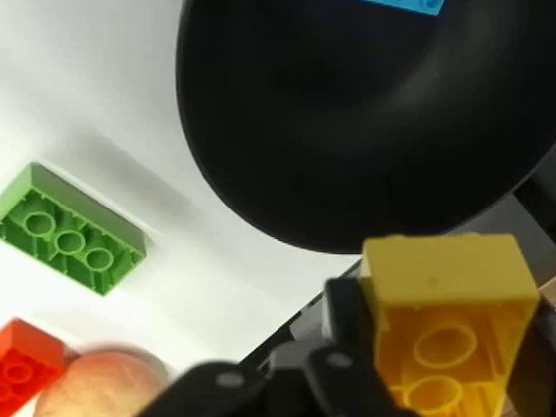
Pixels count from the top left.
How long is the green block seen at (68, 230), measured along its longest visible side?
roughly 2.6 inches
How far away from the viewer does the red block seen at (2, 378) sit?
roughly 14.8 inches
distance camera the bowl seen at (355, 146)
roughly 13.6 inches
Which is the closer of the two, the yellow block seen at (456, 275) or the green block seen at (68, 230)?
the yellow block
